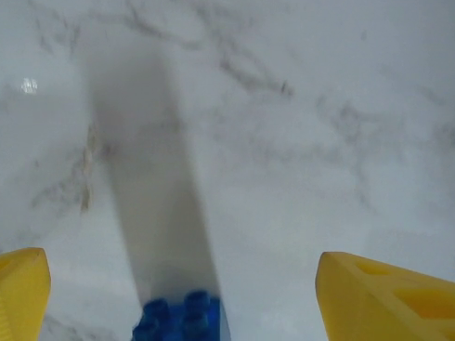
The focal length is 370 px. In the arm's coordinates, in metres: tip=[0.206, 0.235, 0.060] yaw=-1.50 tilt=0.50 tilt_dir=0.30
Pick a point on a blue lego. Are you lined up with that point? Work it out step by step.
Blue lego: at (181, 322)
Where the gripper would land: (199, 228)
Offset right in the image ≈ -0.005 m
Offset up in the image ≈ -0.027 m
Image right, in the arm's axes = (cos(yaw), sin(yaw)) = (cos(-1.50), sin(-1.50)) = (0.071, -0.997)
Image up, in the arm's axes = (-sin(yaw), cos(yaw)) = (0.997, 0.071)
Move = offset right × image right + offset up × image up = -0.005 × (0.071, -0.997) + (-0.027) × (0.997, 0.071) = (-0.027, 0.003) m
Target = tip + move = (0.206, 0.235) + (-0.027, 0.003) = (0.179, 0.238) m
Length of the move = √((-0.027)² + 0.003²) = 0.027 m
Lined up (within 0.02 m)? 0.027 ≥ 0.02, so no
